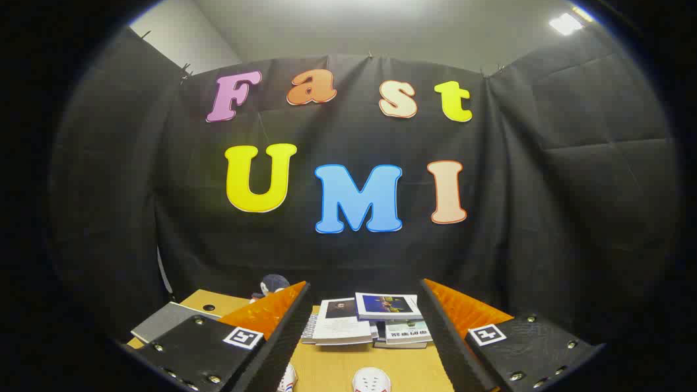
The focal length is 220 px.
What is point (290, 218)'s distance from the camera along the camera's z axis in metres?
0.841

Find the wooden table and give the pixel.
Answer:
(331,369)

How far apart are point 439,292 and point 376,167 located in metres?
0.769

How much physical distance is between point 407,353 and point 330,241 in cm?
55.4

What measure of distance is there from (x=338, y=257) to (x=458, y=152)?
74.6cm

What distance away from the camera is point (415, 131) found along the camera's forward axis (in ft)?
2.875

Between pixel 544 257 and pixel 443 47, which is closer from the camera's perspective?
pixel 544 257

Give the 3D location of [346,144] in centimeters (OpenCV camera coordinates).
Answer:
(-1.2, -23.9, 85.9)

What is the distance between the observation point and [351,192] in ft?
2.780

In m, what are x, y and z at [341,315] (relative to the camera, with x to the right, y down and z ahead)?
(-0.029, 0.413, 0.565)

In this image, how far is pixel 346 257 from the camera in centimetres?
84.0

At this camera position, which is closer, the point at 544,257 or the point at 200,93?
the point at 544,257

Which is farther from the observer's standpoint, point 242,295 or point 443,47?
point 443,47

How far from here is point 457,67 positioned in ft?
2.951

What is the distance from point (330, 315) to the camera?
563 millimetres

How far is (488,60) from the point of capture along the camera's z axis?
105.3 centimetres

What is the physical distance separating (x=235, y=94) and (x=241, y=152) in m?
0.372

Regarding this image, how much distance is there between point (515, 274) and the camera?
0.707 m
